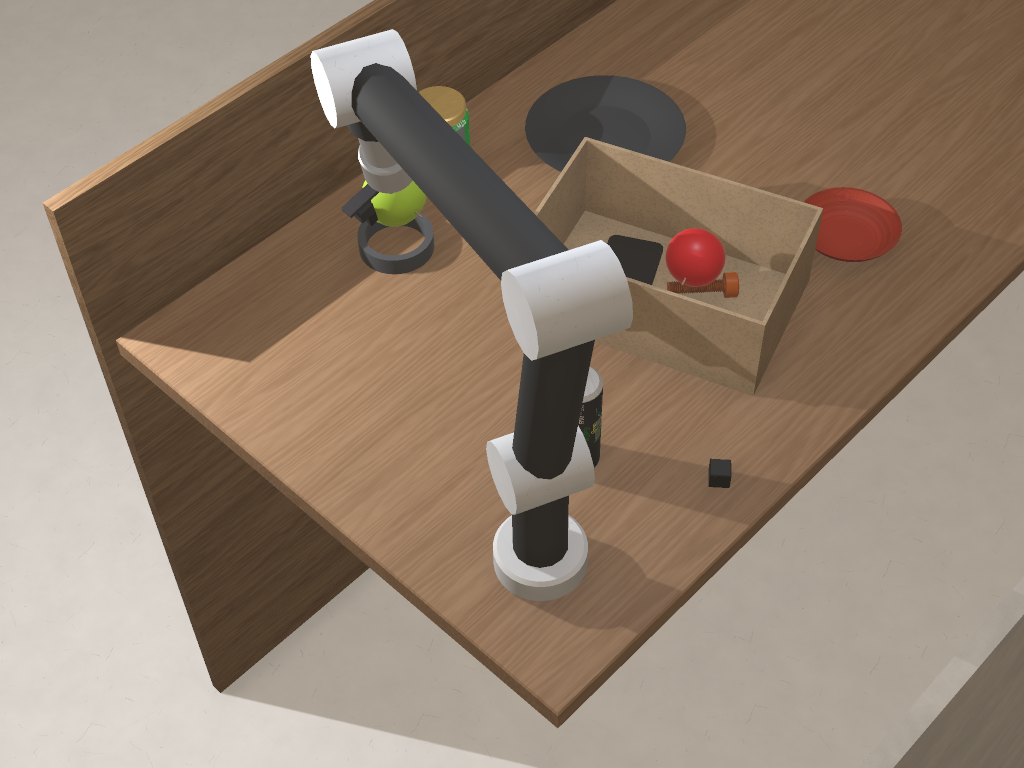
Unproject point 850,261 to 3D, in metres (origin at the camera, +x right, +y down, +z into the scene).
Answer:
(0.408, -0.148, 1.811)

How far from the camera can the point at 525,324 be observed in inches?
46.02

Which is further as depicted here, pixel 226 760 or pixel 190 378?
pixel 226 760

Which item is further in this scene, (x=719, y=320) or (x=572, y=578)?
(x=719, y=320)

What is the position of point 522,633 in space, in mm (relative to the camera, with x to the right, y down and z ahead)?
(11, 252, 1516)

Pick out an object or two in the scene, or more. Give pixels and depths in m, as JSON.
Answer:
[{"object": "block", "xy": [719, 473], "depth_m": 1.611}]

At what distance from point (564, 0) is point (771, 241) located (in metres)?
0.558

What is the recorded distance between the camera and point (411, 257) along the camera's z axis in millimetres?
1825

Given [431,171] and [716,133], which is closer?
[431,171]

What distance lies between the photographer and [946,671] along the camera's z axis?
122.5cm

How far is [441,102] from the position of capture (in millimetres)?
1891

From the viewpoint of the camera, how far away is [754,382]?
1.690m

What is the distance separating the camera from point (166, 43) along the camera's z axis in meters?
3.580

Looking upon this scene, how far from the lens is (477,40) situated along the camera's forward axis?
2.035 metres

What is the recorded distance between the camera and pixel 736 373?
5.552 feet

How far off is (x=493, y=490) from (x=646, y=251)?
396 millimetres

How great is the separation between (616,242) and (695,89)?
328 millimetres

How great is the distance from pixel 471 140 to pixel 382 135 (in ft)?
2.121
